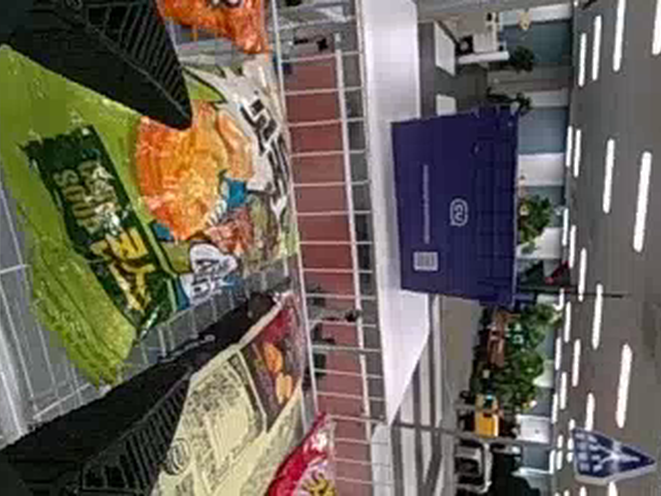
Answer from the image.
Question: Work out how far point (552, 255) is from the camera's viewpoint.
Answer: I'd estimate 342.1 inches.

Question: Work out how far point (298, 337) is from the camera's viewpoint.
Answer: I'd estimate 15.1 inches.

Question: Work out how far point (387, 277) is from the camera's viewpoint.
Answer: I'd estimate 48.3 inches.

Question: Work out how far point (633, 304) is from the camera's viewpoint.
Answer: I'd estimate 200.9 inches.

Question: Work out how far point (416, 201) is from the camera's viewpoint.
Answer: I'd estimate 49.2 inches.

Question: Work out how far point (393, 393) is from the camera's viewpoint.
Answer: I'd estimate 53.2 inches.

